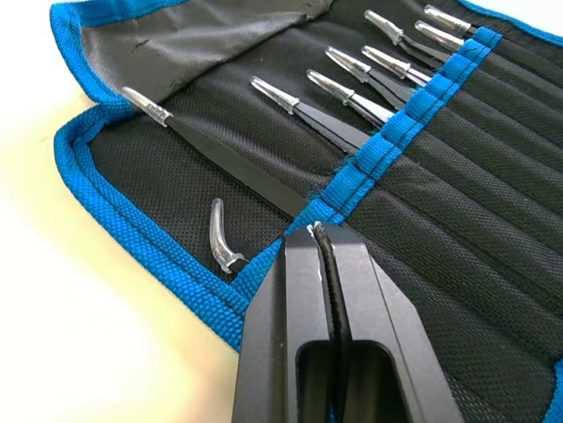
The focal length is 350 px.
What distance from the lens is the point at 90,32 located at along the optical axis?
0.145m

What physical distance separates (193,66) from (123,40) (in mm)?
30

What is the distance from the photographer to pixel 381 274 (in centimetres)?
6.9

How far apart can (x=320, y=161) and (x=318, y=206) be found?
0.069ft

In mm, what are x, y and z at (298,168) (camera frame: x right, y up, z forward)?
(6, 15, 125)

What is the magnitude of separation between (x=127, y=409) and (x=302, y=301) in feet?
0.198

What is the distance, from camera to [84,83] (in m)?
0.130

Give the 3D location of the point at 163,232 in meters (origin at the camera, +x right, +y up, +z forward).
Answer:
(-0.036, -0.007, 0.107)

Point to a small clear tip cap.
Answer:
(220, 238)

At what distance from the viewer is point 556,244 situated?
0.117m

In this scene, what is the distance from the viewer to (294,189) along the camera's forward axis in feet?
0.394

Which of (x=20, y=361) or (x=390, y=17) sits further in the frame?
(x=390, y=17)

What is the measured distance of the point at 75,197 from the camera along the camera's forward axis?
110 millimetres

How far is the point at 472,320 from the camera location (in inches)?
3.95

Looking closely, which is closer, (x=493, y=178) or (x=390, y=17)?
(x=493, y=178)

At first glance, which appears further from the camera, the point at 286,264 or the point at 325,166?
the point at 325,166

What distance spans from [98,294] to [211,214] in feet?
0.131

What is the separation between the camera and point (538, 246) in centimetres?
11.6
